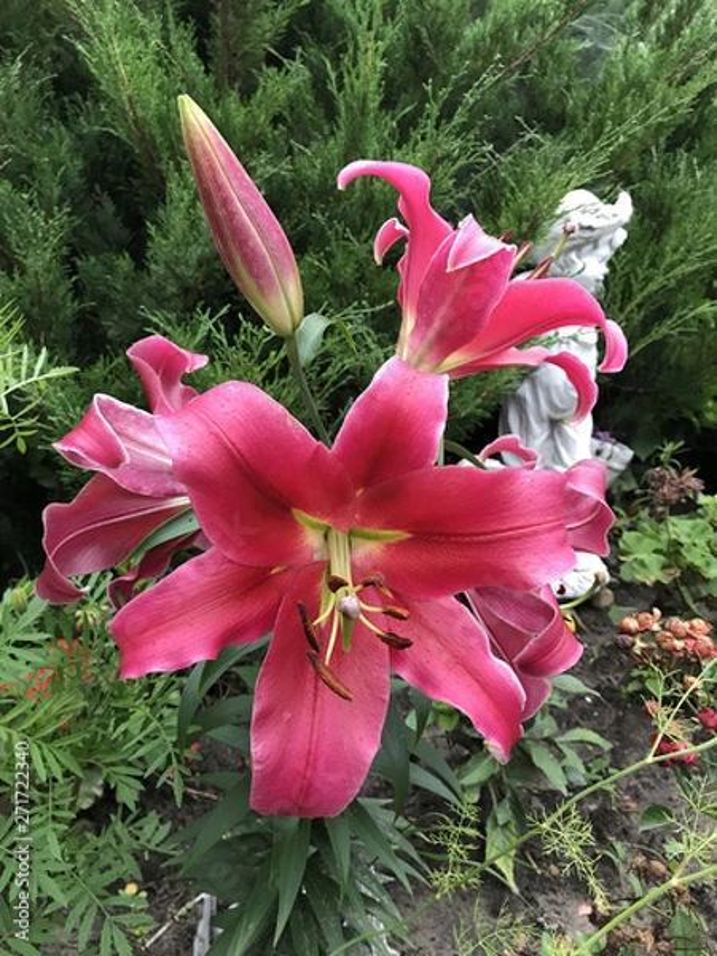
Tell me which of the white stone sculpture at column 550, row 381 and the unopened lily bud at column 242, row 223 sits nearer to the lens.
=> The unopened lily bud
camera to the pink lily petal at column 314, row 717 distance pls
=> 47.4 centimetres
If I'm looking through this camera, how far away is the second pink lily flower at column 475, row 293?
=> 49.5 centimetres
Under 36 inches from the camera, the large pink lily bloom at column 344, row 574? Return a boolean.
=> True
